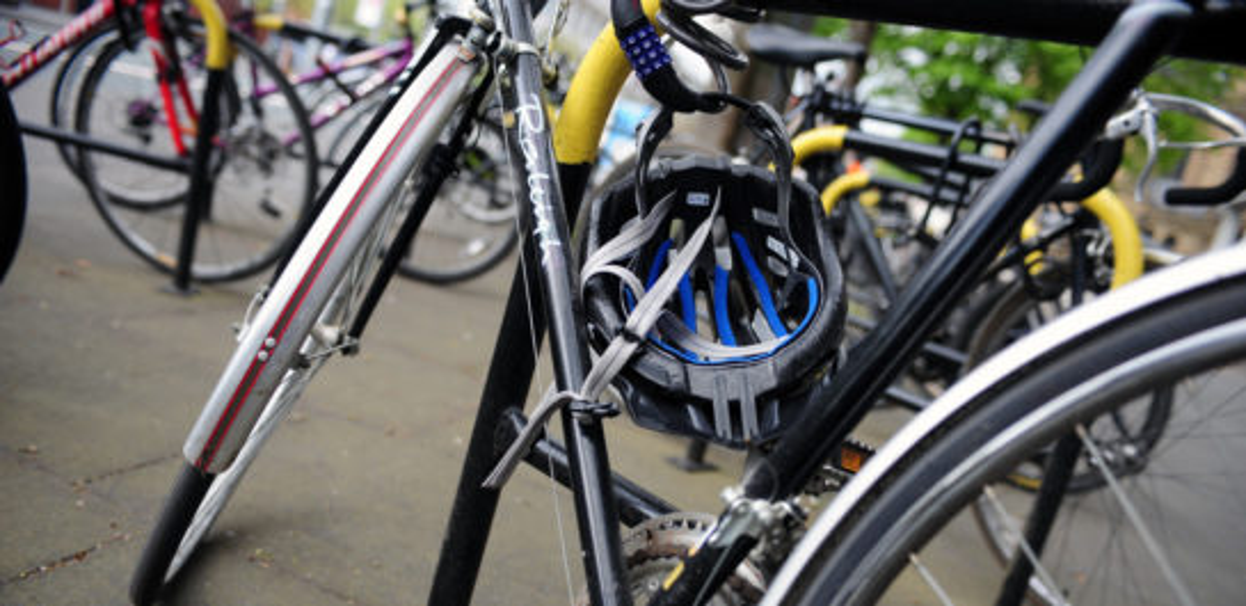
The real-world distance between the bicycle helmet seen at (x=719, y=296) and the raleigh logo decal seen at (x=536, y=174) is approximately 187 millimetres.
In real life, the raleigh logo decal seen at (x=536, y=174) is about 135 millimetres long.
From the image, the width of the bicycle helmet seen at (x=719, y=296) is estimated at 203 millimetres.
